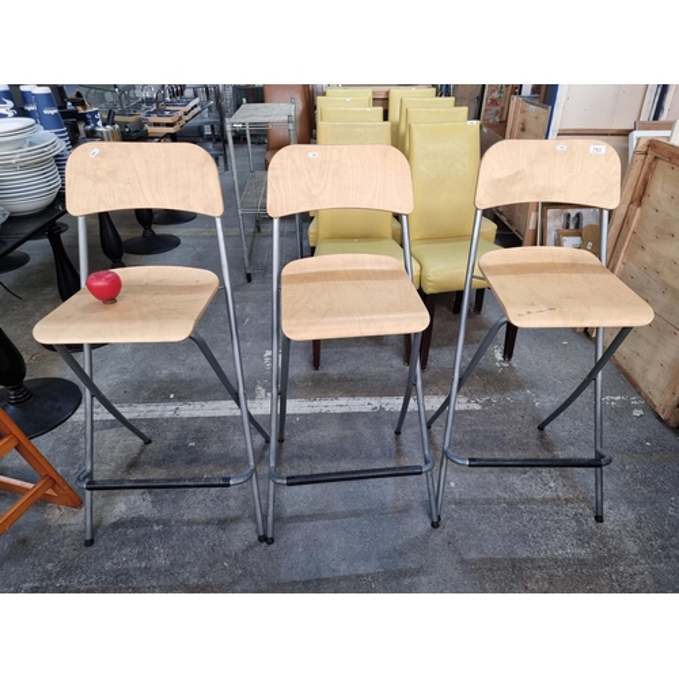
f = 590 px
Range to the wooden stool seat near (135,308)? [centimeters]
141.6 cm

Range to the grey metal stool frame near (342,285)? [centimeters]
151.1 cm

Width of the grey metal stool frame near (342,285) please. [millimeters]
365 mm

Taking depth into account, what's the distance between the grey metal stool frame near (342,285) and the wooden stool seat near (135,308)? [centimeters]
51.2 cm

